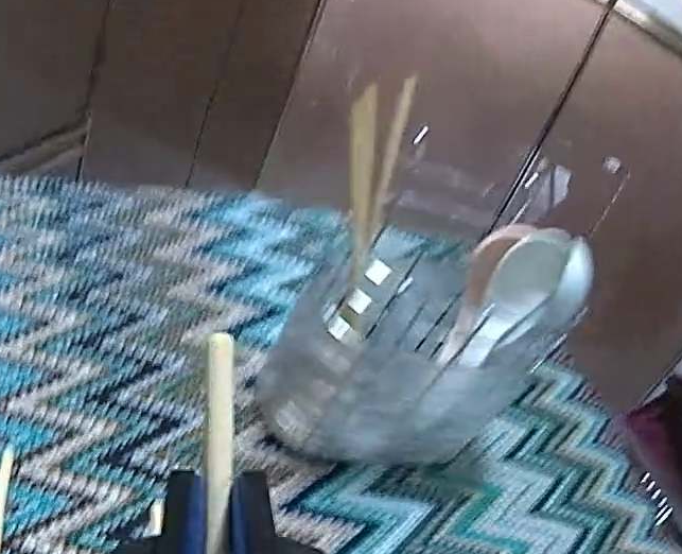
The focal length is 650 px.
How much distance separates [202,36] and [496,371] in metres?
0.61

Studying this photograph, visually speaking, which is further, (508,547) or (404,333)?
(508,547)

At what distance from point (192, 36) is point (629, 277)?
845 millimetres

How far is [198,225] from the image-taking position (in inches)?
18.71

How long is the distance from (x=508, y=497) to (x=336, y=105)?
2.976 ft

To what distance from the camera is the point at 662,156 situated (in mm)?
999

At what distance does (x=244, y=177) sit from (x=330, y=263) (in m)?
0.94

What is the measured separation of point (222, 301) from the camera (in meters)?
0.43

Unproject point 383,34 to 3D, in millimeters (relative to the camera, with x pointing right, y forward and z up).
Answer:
(85, 1084, 421)

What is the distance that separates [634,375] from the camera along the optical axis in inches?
46.80

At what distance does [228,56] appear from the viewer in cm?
88.1

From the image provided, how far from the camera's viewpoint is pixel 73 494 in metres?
0.28

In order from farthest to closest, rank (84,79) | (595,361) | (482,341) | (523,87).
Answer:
(595,361)
(523,87)
(84,79)
(482,341)

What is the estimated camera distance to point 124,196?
1.540 feet

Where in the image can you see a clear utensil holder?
(387, 367)

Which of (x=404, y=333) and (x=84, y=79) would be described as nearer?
(x=404, y=333)

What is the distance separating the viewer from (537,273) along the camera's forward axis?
1.076 ft

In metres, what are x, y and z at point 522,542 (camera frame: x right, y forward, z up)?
(0.117, 0.369, -0.160)
